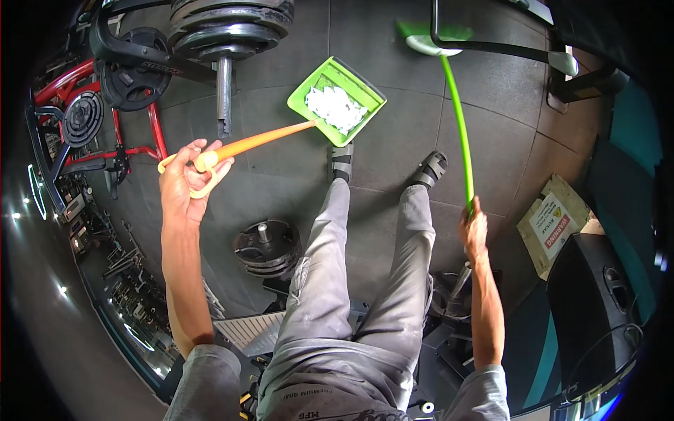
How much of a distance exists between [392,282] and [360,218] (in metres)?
0.66

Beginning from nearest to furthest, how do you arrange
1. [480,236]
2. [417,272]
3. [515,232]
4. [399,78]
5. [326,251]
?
[480,236] → [417,272] → [326,251] → [399,78] → [515,232]

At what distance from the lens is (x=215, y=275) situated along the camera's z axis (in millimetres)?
2334

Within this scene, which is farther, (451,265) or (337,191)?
(451,265)

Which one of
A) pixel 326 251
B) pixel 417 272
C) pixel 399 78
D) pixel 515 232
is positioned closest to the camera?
pixel 417 272

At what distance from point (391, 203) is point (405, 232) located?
1.315ft

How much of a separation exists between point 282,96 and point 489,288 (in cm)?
107.1

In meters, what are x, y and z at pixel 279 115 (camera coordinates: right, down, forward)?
(-0.294, -0.504, 0.988)

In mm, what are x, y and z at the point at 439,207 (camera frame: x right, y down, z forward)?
(518, -35, 1019)

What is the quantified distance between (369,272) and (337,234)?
71.4cm

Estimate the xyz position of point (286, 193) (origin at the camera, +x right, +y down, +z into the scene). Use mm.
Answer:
(-299, -124, 1250)

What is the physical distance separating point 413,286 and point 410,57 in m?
0.84

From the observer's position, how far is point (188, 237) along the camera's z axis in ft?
0.77

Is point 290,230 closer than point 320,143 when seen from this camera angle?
No

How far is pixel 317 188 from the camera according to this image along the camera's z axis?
1161 mm

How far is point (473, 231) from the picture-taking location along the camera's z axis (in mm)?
446

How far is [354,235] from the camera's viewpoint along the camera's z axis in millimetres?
1263

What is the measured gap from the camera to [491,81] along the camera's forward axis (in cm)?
60.2

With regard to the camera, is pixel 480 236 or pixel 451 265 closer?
pixel 480 236

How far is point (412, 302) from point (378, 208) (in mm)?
695

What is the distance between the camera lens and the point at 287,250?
107.3cm

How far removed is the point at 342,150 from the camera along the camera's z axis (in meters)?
0.94

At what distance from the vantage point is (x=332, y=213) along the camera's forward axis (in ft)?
2.55
